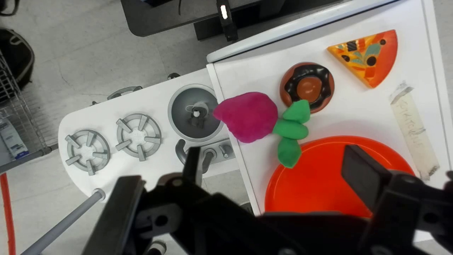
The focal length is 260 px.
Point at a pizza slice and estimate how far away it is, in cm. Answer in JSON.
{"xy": [365, 54], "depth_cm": 28.3}
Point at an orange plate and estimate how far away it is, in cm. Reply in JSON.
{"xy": [309, 188], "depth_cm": 33.6}
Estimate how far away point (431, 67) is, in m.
0.290
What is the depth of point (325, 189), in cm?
33.3
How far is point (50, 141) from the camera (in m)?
1.298
